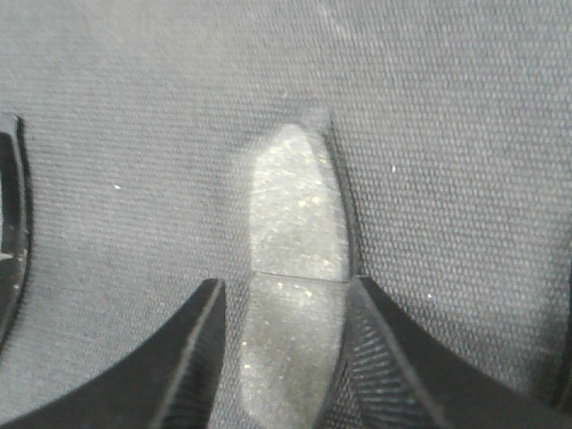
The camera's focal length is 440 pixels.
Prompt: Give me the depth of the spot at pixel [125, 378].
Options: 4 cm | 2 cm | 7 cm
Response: 7 cm

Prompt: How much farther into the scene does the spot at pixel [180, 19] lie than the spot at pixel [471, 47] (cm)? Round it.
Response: 3 cm

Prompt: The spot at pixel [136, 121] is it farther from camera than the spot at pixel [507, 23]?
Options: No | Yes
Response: Yes

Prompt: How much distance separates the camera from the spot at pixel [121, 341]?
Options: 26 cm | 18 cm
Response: 18 cm

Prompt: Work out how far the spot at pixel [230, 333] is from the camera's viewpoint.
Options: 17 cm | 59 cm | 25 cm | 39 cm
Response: 17 cm

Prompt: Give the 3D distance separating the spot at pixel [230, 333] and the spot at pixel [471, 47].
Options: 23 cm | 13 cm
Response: 13 cm

